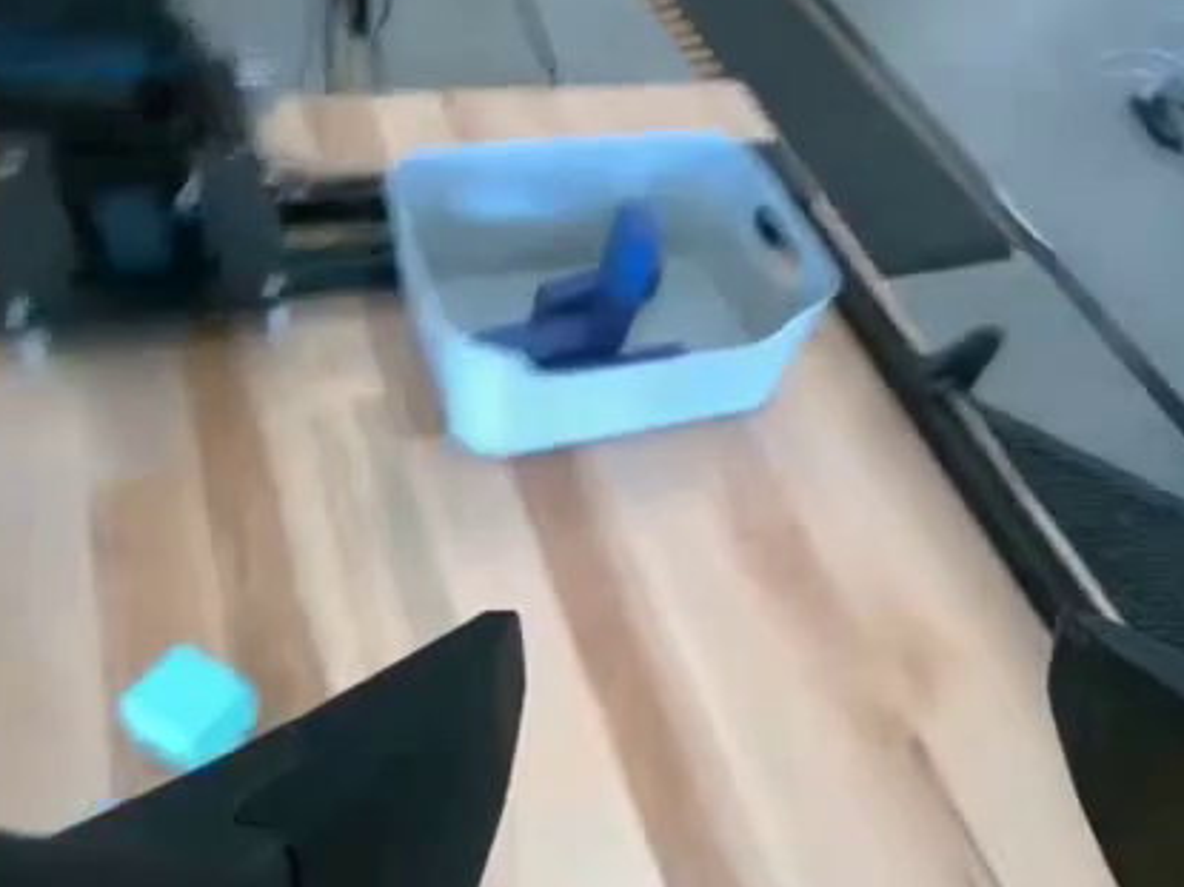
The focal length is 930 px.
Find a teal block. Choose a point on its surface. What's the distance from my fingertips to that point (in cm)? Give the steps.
Where the fingertips would meet: at (791, 653), depth: about 10.9 cm
Teal block: at (192, 700), depth: about 31.9 cm
Ahead = object depth - fingertip depth = 31.9 - 10.9 = 21.0 cm
Right of the fingertips: about -18.7 cm
Down from the fingertips: about 5.3 cm
Straight-line distance = sqrt(ahead^2 + right^2 + down^2) = sqrt(21.0^2 + (-18.7)^2 + 5.3^2) = 28.6 cm
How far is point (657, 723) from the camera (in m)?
0.39
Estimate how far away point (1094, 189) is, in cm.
258.6
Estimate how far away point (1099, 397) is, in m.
2.03
